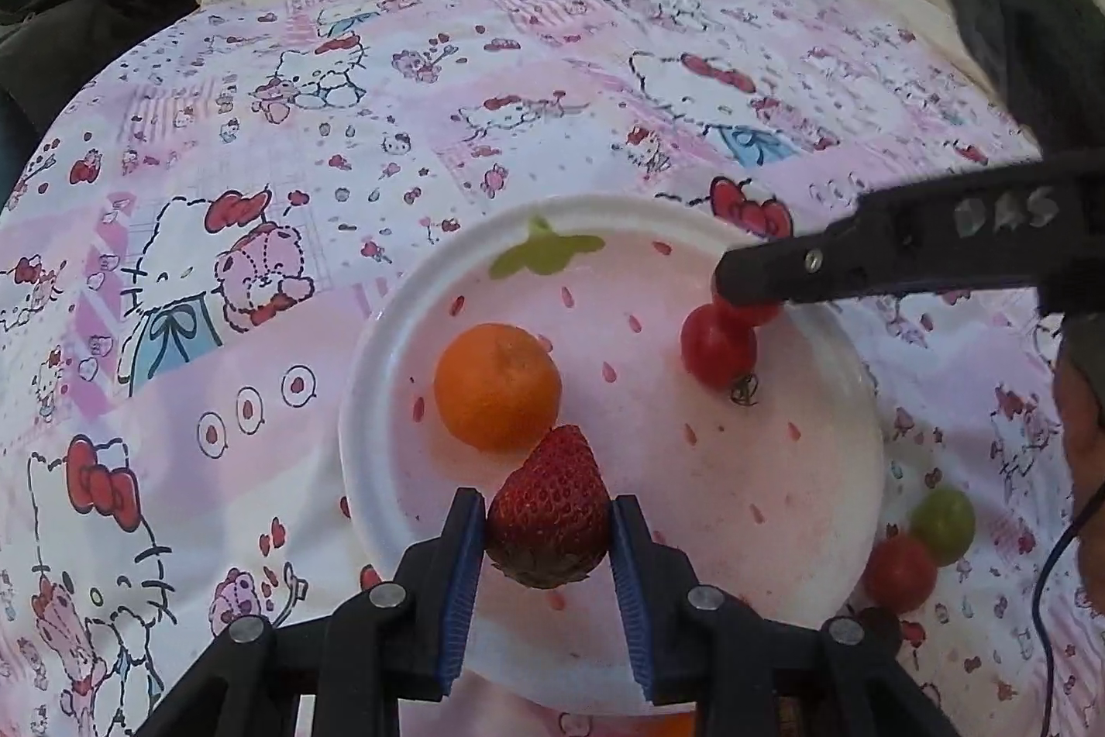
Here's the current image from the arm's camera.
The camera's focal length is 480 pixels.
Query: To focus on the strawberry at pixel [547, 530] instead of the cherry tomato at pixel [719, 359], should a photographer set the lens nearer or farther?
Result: nearer
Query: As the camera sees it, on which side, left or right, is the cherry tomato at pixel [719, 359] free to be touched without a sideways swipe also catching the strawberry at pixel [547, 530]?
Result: right
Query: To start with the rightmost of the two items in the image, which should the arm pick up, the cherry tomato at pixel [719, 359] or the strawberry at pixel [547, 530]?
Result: the cherry tomato
